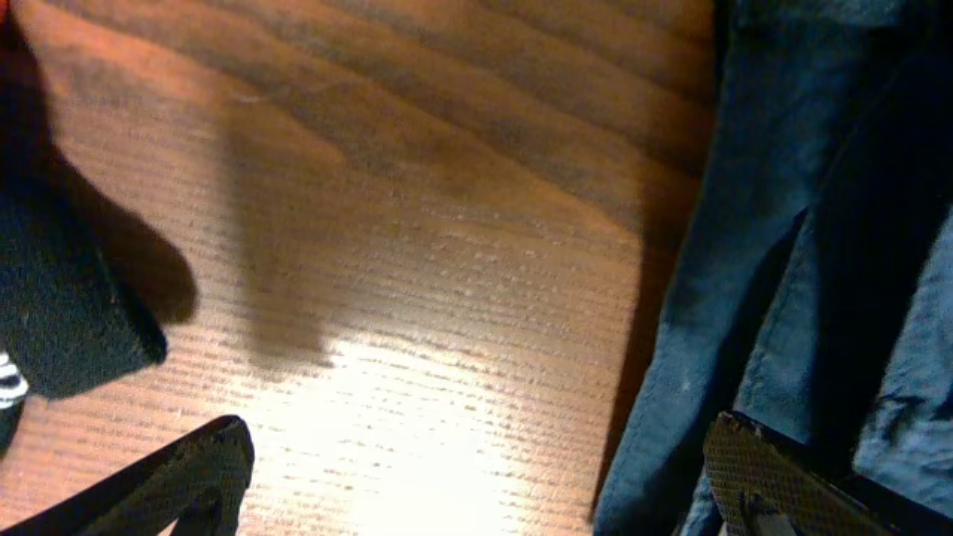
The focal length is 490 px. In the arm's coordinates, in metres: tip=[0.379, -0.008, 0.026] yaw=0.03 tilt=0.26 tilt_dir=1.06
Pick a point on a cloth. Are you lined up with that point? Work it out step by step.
Cloth: at (825, 201)
Spot straight below the gripper: (458, 361)
Error right in the image ~ 0.088 m
Error up in the image ~ 0.044 m
Image right, in the arm's axes = (cos(yaw), sin(yaw)) = (cos(0.03), sin(0.03)) = (1.000, 0.030)
Image up, in the arm's axes = (-sin(yaw), cos(yaw)) = (-0.030, 1.000)
Move = error right * image right + error up * image up = 0.088 * (1.000, 0.030) + 0.044 * (-0.030, 1.000) = (0.087, 0.047) m
New position = tip + move = (0.379, -0.008) + (0.087, 0.047) = (0.466, 0.039) m
Distance to move = sqrt(0.087**2 + 0.047**2) = 0.099 m
Lined up (within 0.02 m)? 0.099 >= 0.02, so no
